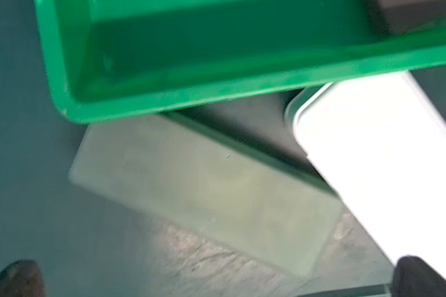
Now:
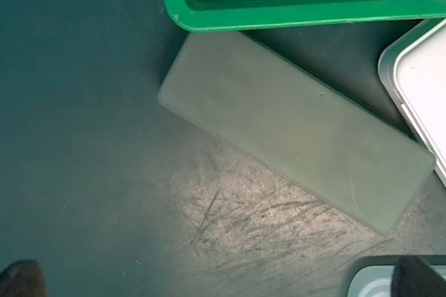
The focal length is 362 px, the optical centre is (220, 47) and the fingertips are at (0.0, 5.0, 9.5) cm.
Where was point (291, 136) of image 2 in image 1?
[205, 197]
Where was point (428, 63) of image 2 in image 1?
[326, 114]
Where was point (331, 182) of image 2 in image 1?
[247, 234]
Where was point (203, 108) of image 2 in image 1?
[116, 181]
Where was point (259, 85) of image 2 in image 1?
[167, 153]
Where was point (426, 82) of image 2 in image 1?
[327, 132]
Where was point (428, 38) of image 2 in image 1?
[324, 92]
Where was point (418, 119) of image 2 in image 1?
[322, 167]
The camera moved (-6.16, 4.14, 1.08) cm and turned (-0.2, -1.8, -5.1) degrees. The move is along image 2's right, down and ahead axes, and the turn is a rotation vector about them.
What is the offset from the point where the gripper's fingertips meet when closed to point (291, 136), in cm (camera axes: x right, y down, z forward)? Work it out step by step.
In image 1: (205, 197)
Lens distortion: small
Without the rotation = (205, 197) rotated by (0.2, 1.8, 5.1) degrees = (203, 194)
Disparity in x = 203 - 291 = -88 px
Pixels from centre = 203 - 220 = -17 px
Depth = (focal length × move right - pixels from centre × move ahead) / disparity = (362 × (-6.16) - (-17) × 1.08) / (-88) = (-2229.92 - (-18.36)) / (-88) = -2211.56 / (-88) = 25.1 cm
Right of the camera ≈ 4.9 cm
Down from the camera ≈ 5.8 cm
Offset = (right, down, depth) - fingertips = (4.9, 5.8, 25.1) - (0.0, 5.0, 9.5) = (4.9, 0.8, 15.6) cm
Would the fingertips close on that exact spot? no
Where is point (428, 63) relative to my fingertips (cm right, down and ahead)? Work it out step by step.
In image 1: (326, 114)
Lens distortion: small
Without the rotation = (326, 114) rotated by (0.2, 1.8, 5.1) degrees = (332, 123)
Disparity in x = 332 - 428 = -96 px
Pixels from centre = 332 - 220 = 112 px
Depth = (focal length × move right - pixels from centre × move ahead) / disparity = (362 × (-6.16) - 112 × 1.08) / (-96) = (-2229.92 - 120.96) / (-96) = -2350.88 / (-96) = 24.5 cm
Right of the camera = (x - centre x) × depth / focal length = (428 - 220) × 24.5 / 362 = 14.1 cm
Down from the camera = (y - centre y) × depth / focal length = (63 - 47) × 24.5 / 362 = 1.1 cm
Offset = (right, down, depth) - fingertips = (14.1, 1.1, 24.5) - (0.0, 5.0, 9.5) = (14.1, -3.9, 15.0) cm
Would the fingertips close on that exact spot? no
